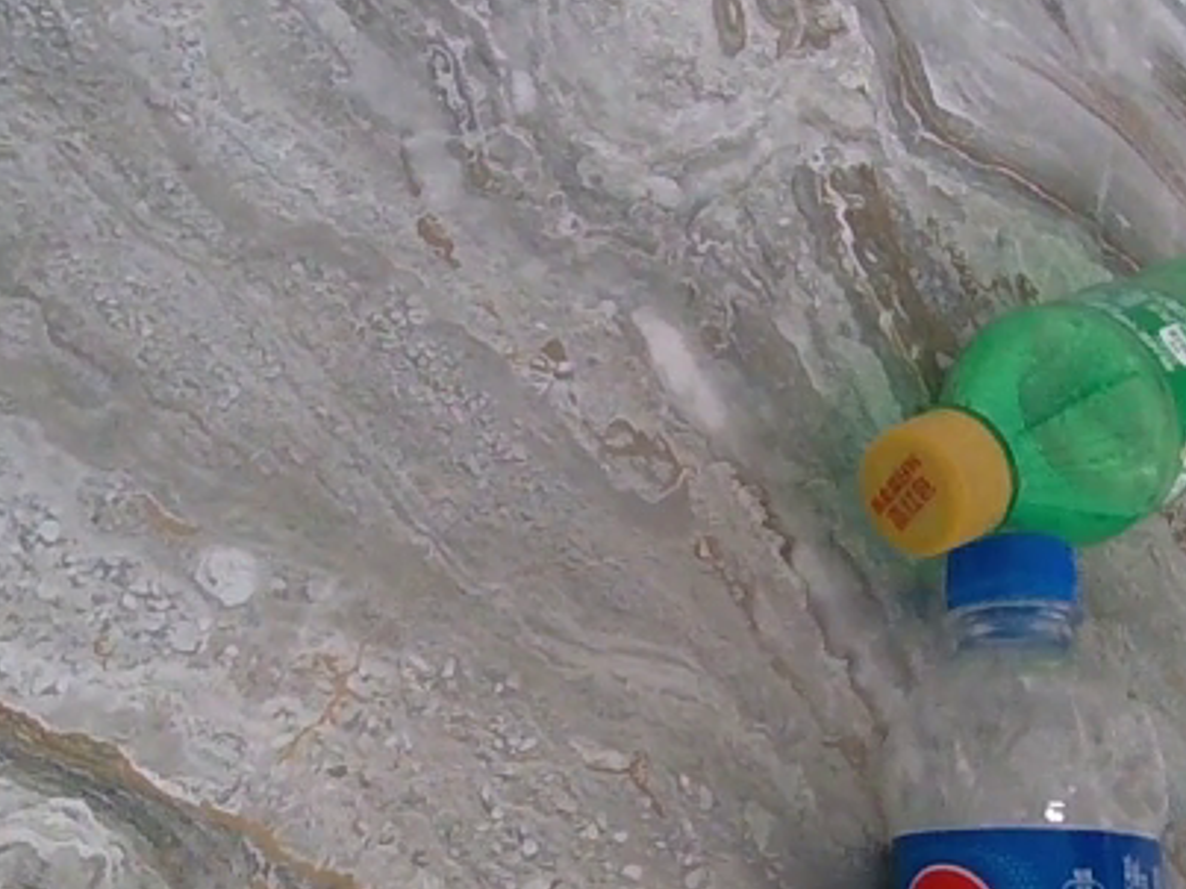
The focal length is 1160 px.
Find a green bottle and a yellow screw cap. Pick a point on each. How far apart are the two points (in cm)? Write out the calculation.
Green bottle: pixel (1093, 404), depth ≈ 26.2 cm
Yellow screw cap: pixel (937, 472), depth ≈ 24.6 cm
Difference across the image ≈ 4.3 cm
Depth difference = 26.2 - 24.6 = 1.6 cm
Distance = √(difference across the image² + depth difference²) = √(4.3² + 1.6²) = 4.6 cm
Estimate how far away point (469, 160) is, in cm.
24.3
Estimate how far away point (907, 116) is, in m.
0.328
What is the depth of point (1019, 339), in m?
0.276
